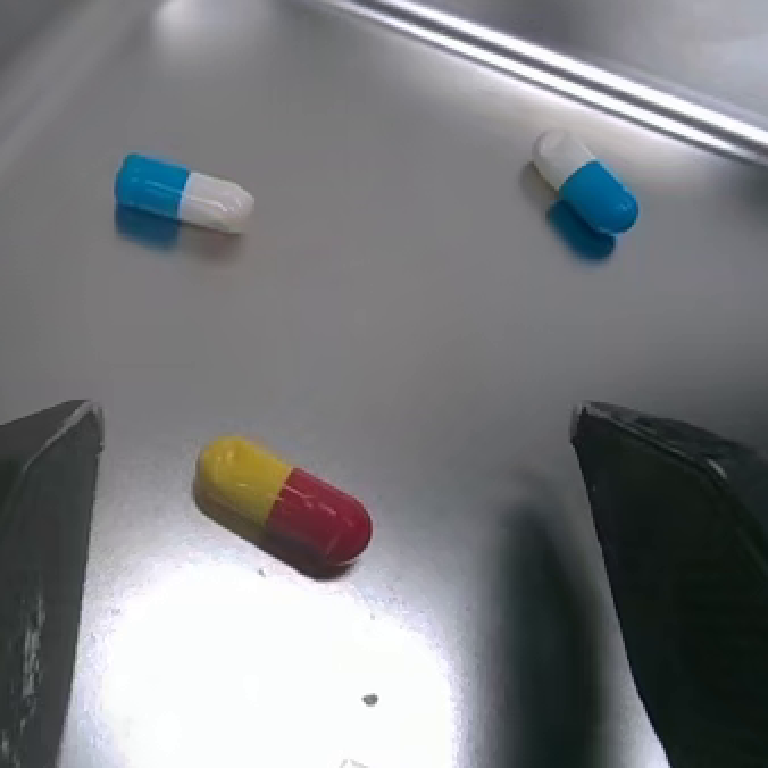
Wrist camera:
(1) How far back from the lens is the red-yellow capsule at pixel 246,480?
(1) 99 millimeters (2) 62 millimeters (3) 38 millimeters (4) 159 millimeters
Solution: (1)
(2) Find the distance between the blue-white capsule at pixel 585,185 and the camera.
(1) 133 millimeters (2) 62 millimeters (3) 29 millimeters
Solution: (1)
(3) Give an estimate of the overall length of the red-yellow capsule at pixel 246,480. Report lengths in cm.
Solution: 2.1 centimeters
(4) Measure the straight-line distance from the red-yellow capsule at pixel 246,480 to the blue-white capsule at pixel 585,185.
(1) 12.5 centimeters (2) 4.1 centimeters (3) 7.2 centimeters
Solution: (3)
